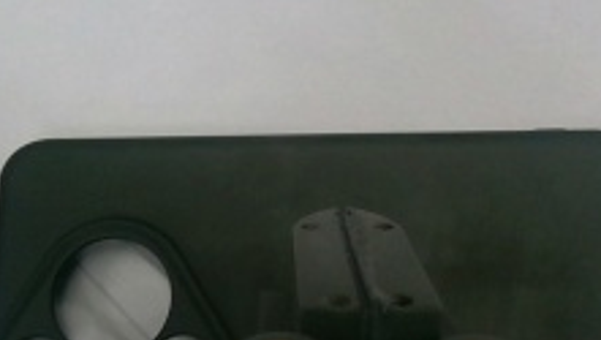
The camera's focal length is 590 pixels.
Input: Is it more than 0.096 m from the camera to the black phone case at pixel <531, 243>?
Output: yes
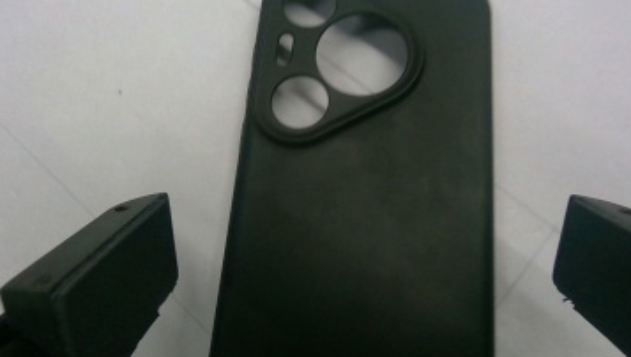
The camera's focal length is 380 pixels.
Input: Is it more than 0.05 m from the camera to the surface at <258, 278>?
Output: yes
